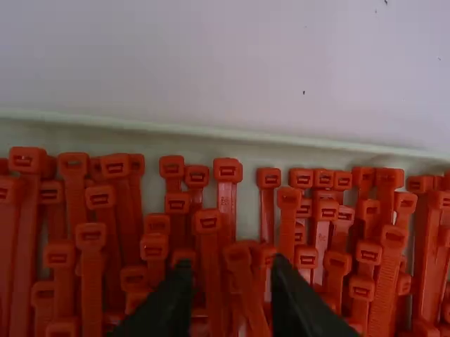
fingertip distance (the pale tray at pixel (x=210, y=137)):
4.9 centimetres
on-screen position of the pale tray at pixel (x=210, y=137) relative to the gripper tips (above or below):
above
